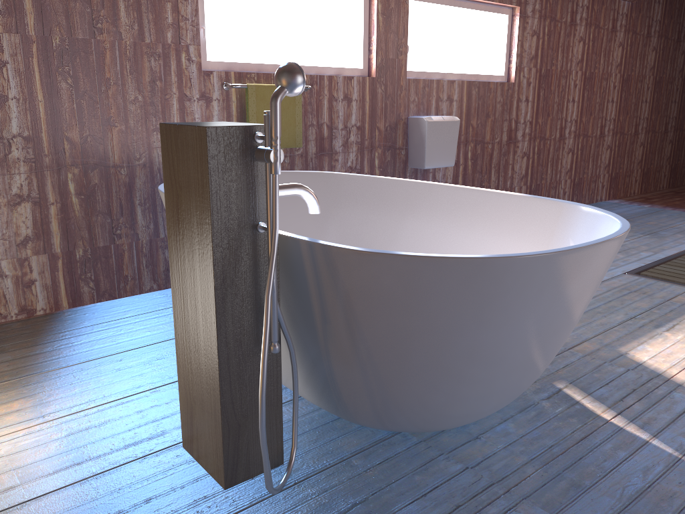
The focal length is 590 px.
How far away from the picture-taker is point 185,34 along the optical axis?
3.08 metres

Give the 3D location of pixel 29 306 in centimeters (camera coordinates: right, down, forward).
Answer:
(-151, 24, 286)

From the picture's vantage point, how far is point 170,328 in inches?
107

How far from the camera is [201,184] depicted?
141 cm

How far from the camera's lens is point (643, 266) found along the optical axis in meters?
3.80

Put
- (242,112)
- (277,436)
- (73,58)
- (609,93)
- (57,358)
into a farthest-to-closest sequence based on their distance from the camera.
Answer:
(609,93), (242,112), (73,58), (57,358), (277,436)

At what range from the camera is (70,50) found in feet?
9.03

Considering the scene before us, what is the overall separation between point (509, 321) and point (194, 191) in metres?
0.86

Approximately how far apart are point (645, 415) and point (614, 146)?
16.0 ft

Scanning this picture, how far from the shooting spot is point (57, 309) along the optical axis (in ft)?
9.66

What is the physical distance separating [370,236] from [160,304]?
1131mm

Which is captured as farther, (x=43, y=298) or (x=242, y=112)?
(x=242, y=112)

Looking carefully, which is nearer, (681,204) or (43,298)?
(43,298)

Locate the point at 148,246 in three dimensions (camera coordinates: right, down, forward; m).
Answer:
(-1.04, -0.06, 3.18)

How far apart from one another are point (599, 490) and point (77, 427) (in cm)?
156

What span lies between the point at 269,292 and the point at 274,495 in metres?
0.57

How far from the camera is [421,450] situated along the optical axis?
5.83 feet

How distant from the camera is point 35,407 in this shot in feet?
6.61

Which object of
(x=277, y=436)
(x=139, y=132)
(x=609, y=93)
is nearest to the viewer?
(x=277, y=436)

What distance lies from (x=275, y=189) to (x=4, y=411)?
1322mm

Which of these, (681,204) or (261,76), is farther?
(681,204)

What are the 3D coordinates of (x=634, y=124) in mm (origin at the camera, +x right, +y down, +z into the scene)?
(3134, -1418, 6368)

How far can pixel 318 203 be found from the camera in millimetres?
1742
